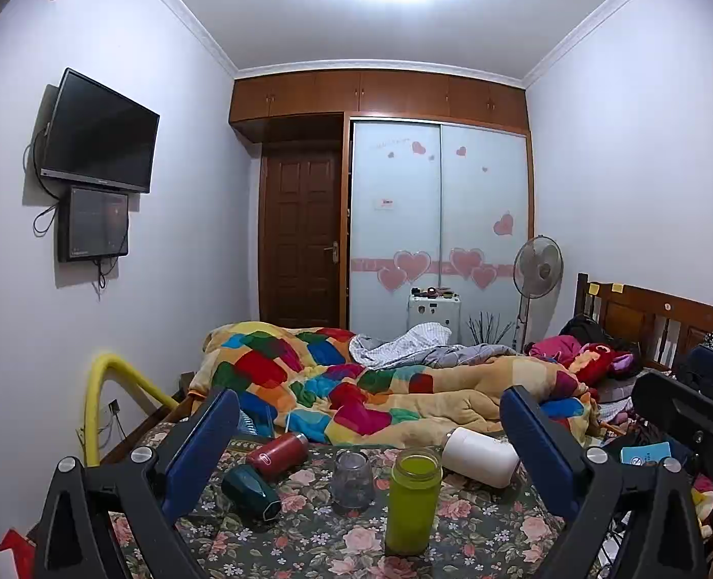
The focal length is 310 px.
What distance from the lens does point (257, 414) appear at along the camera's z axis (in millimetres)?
797

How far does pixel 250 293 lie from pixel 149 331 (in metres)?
1.639

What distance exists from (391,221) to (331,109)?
1.045 metres

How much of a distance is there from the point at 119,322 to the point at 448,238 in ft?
7.353

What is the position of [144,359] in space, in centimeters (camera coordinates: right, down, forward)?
(-114.6, 36.5, 138.1)

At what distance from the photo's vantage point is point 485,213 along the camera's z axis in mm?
2280

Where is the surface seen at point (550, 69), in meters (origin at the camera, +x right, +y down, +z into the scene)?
(1.442, -1.697, 1.590)

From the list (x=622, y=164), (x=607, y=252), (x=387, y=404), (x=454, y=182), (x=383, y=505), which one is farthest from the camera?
(x=454, y=182)

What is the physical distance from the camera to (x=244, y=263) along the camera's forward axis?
2900 mm

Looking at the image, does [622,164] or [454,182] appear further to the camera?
[454,182]

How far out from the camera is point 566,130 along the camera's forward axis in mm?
1591

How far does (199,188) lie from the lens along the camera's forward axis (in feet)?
6.430

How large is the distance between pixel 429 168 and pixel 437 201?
0.268m

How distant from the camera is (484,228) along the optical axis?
2.294m

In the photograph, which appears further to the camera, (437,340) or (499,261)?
(499,261)

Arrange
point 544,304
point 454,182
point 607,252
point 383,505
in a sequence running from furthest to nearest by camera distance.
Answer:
point 454,182, point 544,304, point 607,252, point 383,505

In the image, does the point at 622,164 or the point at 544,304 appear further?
the point at 544,304

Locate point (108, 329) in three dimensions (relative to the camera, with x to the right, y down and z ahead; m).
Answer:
(-1.158, 0.173, 1.111)

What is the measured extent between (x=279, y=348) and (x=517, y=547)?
0.979m

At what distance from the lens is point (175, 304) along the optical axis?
172.9 cm

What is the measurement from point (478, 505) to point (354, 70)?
2.814 meters

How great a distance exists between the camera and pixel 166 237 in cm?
161.7

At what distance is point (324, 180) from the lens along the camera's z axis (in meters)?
2.911
